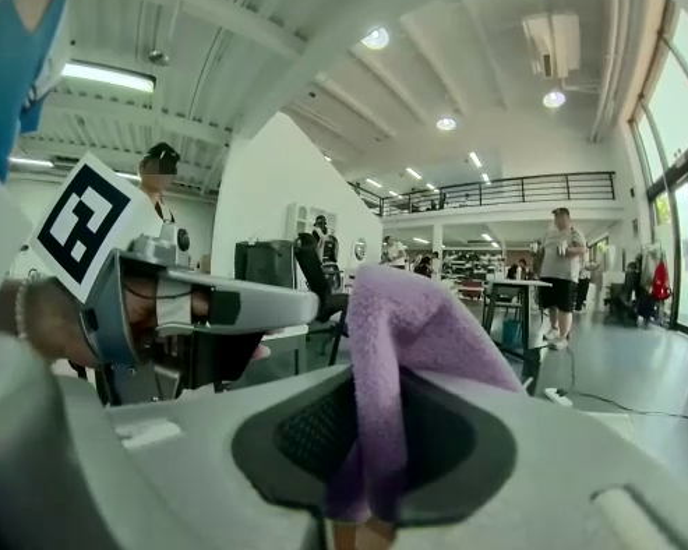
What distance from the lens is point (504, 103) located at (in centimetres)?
310.9

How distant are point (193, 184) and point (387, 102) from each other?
4.755m

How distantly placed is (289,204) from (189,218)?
2.680 m

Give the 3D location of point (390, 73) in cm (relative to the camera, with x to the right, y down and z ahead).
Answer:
(75.9, -405.5, 311.5)

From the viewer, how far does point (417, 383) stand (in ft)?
0.254

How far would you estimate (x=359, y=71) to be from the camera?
302.8 centimetres

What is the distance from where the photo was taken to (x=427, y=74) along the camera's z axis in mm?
2970

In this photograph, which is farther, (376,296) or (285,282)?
(285,282)

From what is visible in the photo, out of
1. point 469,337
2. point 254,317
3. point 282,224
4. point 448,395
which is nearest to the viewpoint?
point 448,395

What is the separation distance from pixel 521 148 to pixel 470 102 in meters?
1.699

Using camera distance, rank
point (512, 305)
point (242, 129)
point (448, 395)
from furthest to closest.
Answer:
1. point (242, 129)
2. point (512, 305)
3. point (448, 395)

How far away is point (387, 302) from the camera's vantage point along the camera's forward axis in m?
0.092

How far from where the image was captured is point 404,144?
16.880 feet

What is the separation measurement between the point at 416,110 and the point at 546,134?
10.745ft

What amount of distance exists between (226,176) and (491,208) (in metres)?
5.594

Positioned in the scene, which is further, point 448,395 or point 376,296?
point 376,296

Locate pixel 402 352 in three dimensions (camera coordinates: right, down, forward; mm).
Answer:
(27, 37, 95)

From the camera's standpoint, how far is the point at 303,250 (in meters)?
1.916

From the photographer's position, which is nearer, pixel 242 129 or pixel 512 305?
pixel 512 305

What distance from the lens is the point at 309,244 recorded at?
1.877m

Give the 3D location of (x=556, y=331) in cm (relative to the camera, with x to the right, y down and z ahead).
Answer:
(257.3, 76.6, 178.3)

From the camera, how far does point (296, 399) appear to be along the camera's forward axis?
0.068 m

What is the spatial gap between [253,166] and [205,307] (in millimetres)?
3292
